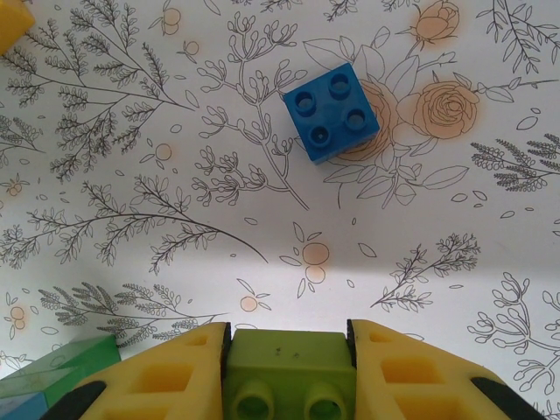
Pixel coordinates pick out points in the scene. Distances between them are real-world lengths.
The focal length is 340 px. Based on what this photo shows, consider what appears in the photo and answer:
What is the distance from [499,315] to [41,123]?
0.836 feet

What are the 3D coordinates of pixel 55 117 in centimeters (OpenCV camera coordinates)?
(-12.7, -5.1, 18.8)

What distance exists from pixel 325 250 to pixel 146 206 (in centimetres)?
9.7

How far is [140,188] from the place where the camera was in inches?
7.11

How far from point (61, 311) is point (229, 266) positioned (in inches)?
4.11

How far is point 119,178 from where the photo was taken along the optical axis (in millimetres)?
183

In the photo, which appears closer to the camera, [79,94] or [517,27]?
[517,27]

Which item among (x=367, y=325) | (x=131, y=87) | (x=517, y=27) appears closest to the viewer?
(x=367, y=325)

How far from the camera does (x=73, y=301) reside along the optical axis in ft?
0.624

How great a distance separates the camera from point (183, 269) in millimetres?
178

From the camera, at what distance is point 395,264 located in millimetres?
159

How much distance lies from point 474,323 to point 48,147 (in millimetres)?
238

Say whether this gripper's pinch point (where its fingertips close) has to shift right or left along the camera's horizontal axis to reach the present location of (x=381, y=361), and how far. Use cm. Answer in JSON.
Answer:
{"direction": "right", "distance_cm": 1.9}

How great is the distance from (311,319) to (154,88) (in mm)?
143

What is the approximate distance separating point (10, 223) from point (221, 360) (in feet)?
0.627

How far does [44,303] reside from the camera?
19.4cm

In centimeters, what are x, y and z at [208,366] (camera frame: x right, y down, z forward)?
(-1.5, 3.1, 6.8)

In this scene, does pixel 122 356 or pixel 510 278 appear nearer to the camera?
pixel 510 278

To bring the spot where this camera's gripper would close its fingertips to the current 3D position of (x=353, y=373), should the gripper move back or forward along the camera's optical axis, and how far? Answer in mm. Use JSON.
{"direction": "back", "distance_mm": 20}

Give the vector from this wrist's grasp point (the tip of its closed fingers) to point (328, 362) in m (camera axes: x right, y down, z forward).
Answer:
(0.009, 0.000, -0.015)

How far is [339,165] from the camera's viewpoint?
0.162m

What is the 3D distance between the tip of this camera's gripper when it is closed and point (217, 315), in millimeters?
91

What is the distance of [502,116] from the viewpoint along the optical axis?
0.489 ft

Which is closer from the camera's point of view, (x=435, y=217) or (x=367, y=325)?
(x=367, y=325)

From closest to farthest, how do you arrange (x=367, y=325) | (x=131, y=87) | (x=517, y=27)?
(x=367, y=325)
(x=517, y=27)
(x=131, y=87)

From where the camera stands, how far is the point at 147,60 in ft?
0.583

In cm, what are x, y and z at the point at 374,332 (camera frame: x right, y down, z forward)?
(2.2, 3.0, 8.2)
